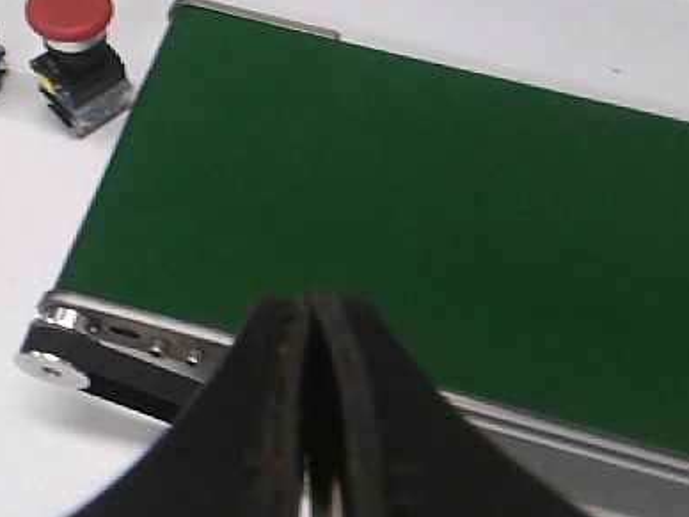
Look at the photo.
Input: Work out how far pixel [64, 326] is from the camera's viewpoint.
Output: 30.6 centimeters.
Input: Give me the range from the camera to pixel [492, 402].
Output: 31.6 centimeters.
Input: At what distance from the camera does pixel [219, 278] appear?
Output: 32.4 centimeters.
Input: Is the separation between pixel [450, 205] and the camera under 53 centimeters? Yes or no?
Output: Yes.
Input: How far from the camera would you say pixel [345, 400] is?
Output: 9.2 centimeters.
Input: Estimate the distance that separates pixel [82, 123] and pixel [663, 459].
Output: 29.0 centimeters.
